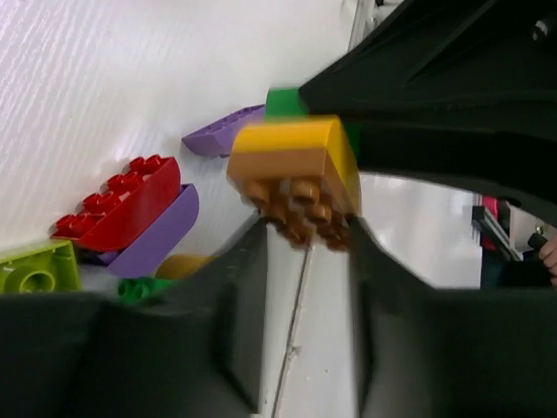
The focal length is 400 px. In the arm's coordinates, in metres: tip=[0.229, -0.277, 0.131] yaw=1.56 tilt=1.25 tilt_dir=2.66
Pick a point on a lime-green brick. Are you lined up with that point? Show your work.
Lime-green brick: at (43, 266)
Where the gripper would land if lowered straight down: (309, 224)
Offset right in the picture ≈ -0.049 m
Offset up in the picture ≈ -0.018 m
Picture right, in the arm's axes = (cos(yaw), sin(yaw)) = (cos(1.56), sin(1.56)) = (0.011, 1.000)
Picture up, in the arm's axes = (-sin(yaw), cos(yaw)) = (-1.000, 0.011)
Move = offset right * picture right + offset up * picture up = -0.049 * (0.011, 1.000) + (-0.018) * (-1.000, 0.011) = (0.017, -0.049) m
Target = tip + move = (0.229, -0.277) + (0.017, -0.049) = (0.246, -0.326) m
Distance to move = sqrt(0.017^2 + (-0.049)^2) = 0.052 m
Lined up (within 0.02 m)? 0.052 >= 0.02, so no
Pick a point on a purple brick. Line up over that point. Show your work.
Purple brick: at (212, 140)
Where the gripper would land if lowered straight down: (309, 224)
Offset right in the picture ≈ 0.033 m (measured in the arm's xy plane; from this camera angle, the point appears left of the landing spot)
Offset up in the picture ≈ 0.053 m
Picture right, in the arm's axes = (cos(yaw), sin(yaw)) = (cos(1.56), sin(1.56)) = (0.011, 1.000)
Picture up, in the arm's axes = (-sin(yaw), cos(yaw)) = (-1.000, 0.011)
Move = offset right * picture right + offset up * picture up = 0.033 * (0.011, 1.000) + 0.053 * (-1.000, 0.011) = (-0.053, 0.034) m
Target = tip + move = (0.229, -0.277) + (-0.053, 0.034) = (0.176, -0.243) m
Distance to move = sqrt((-0.053)^2 + 0.034^2) = 0.063 m
Lined up already (within 0.02 m)? 0.063 >= 0.02, so no
